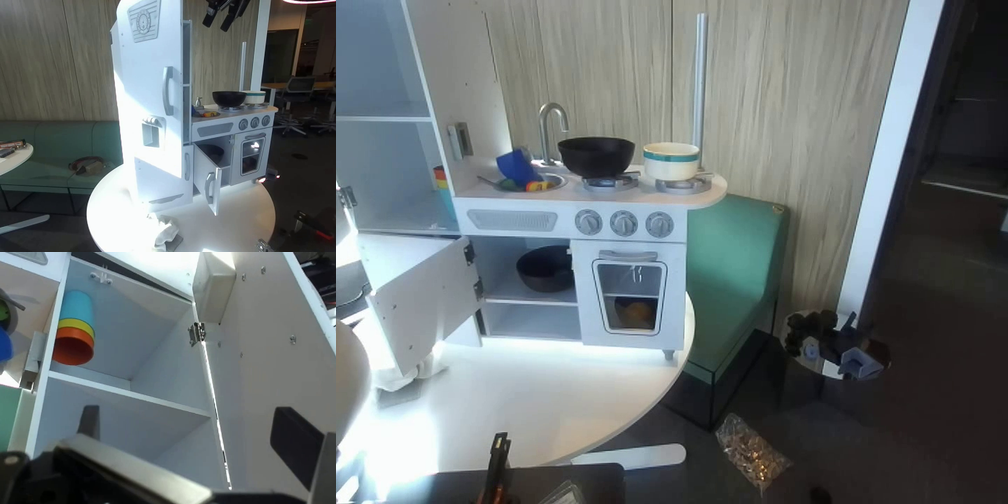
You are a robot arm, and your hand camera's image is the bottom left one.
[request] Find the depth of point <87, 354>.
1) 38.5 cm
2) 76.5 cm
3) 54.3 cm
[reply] 3) 54.3 cm
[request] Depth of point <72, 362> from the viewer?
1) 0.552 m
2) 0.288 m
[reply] 1) 0.552 m
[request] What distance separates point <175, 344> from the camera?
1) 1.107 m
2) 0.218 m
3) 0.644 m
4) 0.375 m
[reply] 3) 0.644 m
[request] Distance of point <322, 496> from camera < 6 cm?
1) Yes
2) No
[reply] 2) No
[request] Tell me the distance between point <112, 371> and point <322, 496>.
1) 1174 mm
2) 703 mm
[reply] 2) 703 mm
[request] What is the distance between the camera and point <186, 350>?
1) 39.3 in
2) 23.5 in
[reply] 2) 23.5 in
